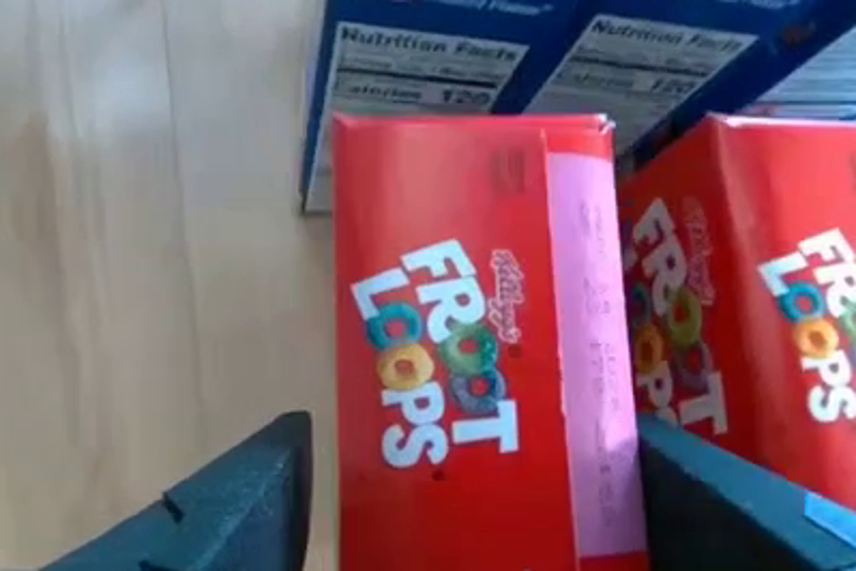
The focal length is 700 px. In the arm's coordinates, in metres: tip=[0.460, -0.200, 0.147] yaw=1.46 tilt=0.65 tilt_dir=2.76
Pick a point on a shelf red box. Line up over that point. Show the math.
Shelf red box: at (490, 471)
Where the gripper would land: (472, 437)
Offset right in the picture ~ -0.004 m
Offset up in the picture ~ -0.006 m
Picture right, in the arm's axes = (cos(yaw), sin(yaw)) = (cos(1.46), sin(1.46)) = (0.111, 0.994)
Picture up, in the arm's axes = (-sin(yaw), cos(yaw)) = (-0.994, 0.111)
Move = offset right * picture right + offset up * picture up = -0.004 * (0.111, 0.994) + (-0.006) * (-0.994, 0.111) = (0.006, -0.005) m
Goal = tip + move = (0.460, -0.200) + (0.006, -0.005) = (0.466, -0.205) m
Length of the move = sqrt(0.006**2 + (-0.005)**2) = 0.008 m
Already lined up (within 0.02 m)? 0.008 < 0.02, so yes
